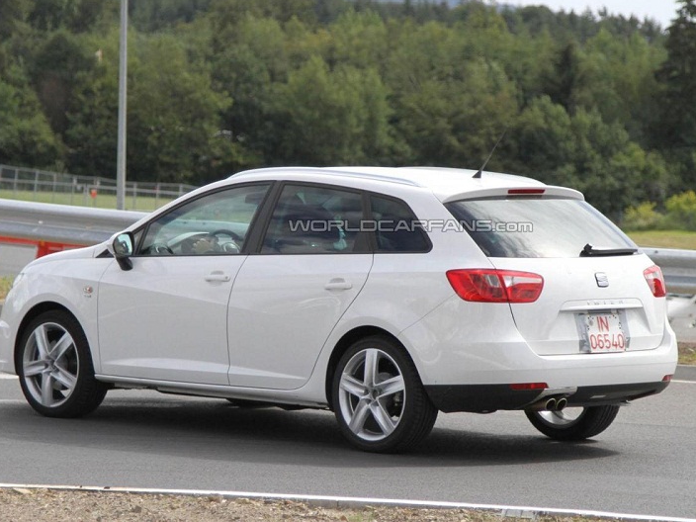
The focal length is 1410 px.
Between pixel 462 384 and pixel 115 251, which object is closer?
pixel 462 384

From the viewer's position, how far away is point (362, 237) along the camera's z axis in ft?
24.5

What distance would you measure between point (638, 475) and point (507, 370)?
2.68ft

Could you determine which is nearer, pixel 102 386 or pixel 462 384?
pixel 462 384

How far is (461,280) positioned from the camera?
23.0 ft

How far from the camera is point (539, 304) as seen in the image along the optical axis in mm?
7002

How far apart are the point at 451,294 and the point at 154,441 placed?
190 centimetres

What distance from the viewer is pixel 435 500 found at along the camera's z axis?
606cm

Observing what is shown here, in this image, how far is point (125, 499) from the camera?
5921 mm

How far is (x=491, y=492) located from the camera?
6319mm

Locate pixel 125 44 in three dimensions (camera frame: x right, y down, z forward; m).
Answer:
(-6.03, -5.84, 38.19)

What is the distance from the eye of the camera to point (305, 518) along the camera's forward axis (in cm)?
565

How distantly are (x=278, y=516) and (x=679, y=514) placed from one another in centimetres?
166

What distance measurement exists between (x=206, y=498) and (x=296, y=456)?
1409mm

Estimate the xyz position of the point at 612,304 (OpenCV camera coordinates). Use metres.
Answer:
(1.35, 0.22, 7.25)

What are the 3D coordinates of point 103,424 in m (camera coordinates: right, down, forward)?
(-1.44, 0.96, 8.32)

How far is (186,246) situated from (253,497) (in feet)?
8.28

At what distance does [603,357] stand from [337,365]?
4.51ft

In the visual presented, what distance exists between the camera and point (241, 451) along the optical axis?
7441 millimetres

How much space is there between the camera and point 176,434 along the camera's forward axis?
8.01 meters

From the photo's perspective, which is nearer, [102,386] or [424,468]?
[424,468]
